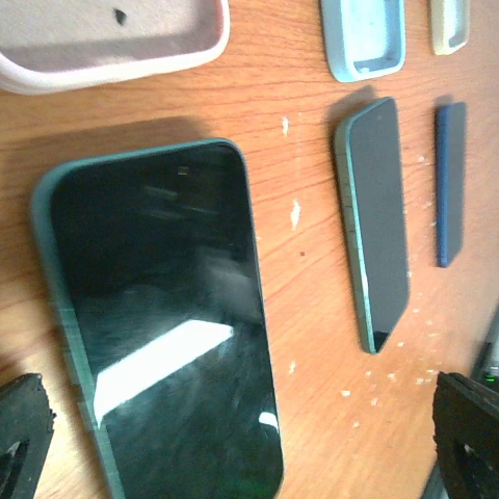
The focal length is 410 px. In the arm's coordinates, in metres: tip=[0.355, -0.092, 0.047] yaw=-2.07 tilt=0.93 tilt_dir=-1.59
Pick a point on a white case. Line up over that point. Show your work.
White case: pixel (27, 46)
Where the gripper would land: (158, 371)
Gap right in the image ≈ -0.032 m
Gap up in the image ≈ 0.081 m
Image right, in the arm's axes = (cos(yaw), sin(yaw)) = (cos(-2.07), sin(-2.07)) = (-0.479, -0.878)
Image up, in the arm's axes = (-sin(yaw), cos(yaw)) = (0.878, -0.479)
Move = gap right × image right + gap up × image up = -0.032 × (-0.479, -0.878) + 0.081 × (0.878, -0.479) = (0.086, -0.011) m
New position = tip + move = (0.355, -0.092) + (0.086, -0.011) = (0.441, -0.103) m
Length of the move = √(0.086² + (-0.011)²) = 0.087 m
Lined up already (within 0.02 m)? 0.087 ≥ 0.02, so no
